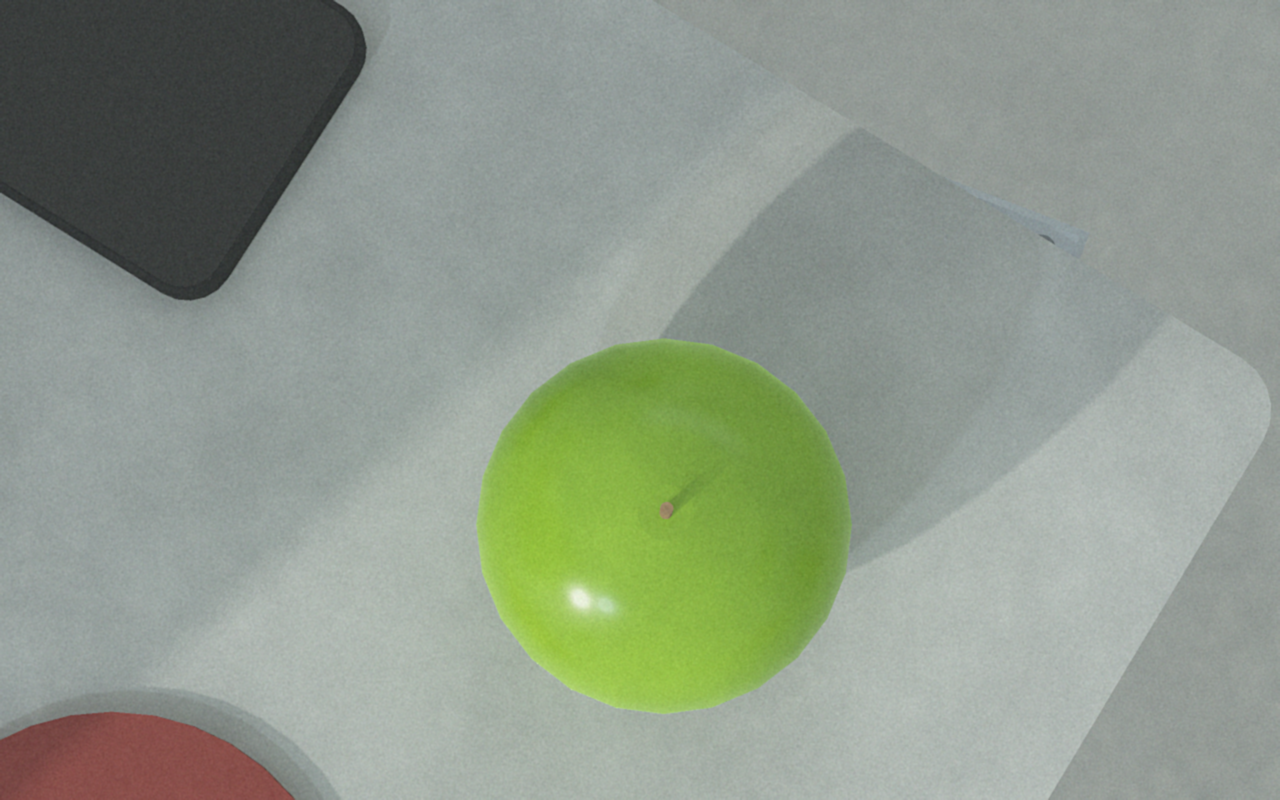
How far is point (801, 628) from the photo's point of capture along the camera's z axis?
2.049 feet

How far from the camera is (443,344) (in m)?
0.682

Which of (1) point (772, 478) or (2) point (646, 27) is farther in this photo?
(2) point (646, 27)

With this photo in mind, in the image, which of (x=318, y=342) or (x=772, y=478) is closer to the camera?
(x=772, y=478)

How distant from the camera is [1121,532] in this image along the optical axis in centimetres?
67.8

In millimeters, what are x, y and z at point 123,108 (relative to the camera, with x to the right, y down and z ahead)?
(-111, -63, 679)

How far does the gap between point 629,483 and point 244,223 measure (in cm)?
12.0

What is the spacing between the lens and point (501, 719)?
672 millimetres

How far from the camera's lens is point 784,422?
62.2 centimetres

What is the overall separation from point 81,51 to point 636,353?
14.6 centimetres

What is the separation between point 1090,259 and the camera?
132.6 cm

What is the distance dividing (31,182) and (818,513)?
0.618 feet

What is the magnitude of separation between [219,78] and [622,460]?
0.138 metres

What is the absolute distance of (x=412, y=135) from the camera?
0.687m

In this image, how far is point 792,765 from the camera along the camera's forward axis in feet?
2.203

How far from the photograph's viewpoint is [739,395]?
620 millimetres

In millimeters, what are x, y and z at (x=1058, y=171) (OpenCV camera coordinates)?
(177, -96, 1331)

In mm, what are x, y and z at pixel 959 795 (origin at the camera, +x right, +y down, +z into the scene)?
(68, 84, 671)

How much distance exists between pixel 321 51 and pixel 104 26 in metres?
0.047

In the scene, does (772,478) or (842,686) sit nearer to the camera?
(772,478)

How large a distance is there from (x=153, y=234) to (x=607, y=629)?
0.142 meters
